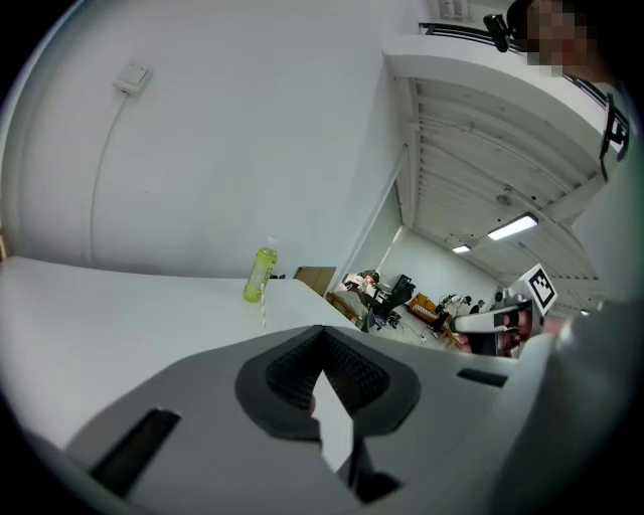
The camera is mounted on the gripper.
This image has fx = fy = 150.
The range from the camera to pixel x=272, y=300 is 1.7 feet.
The z-distance from the camera to pixel x=233, y=238 is 1.9 feet.
Between pixel x=451, y=287 and pixel x=358, y=228, the one that comes first in depth is pixel x=358, y=228.
From the lens, pixel x=313, y=274 is about 4.1 feet away.
The straight-line distance between pixel x=458, y=281 and pixel x=272, y=300 is 18.9 feet.
